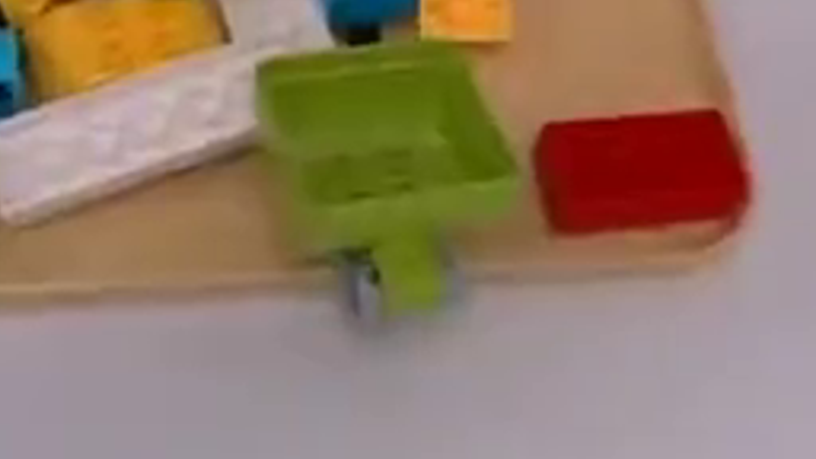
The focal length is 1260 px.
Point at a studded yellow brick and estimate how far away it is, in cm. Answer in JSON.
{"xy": [119, 39], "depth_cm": 39.5}
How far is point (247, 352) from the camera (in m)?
0.37
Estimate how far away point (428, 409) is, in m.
0.37
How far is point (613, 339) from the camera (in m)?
0.40
